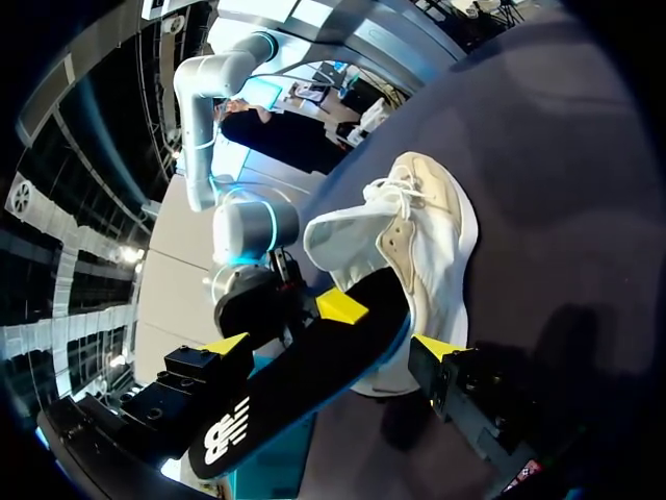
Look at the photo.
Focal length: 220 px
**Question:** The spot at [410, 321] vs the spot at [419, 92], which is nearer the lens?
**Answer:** the spot at [410, 321]

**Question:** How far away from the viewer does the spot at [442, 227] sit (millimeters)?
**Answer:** 173 mm

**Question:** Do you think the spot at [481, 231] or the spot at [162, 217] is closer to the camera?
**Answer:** the spot at [481, 231]

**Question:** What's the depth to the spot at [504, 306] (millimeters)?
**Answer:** 147 mm

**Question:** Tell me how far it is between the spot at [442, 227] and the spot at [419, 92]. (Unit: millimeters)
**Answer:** 404 mm

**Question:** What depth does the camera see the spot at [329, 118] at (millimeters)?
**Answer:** 2679 mm

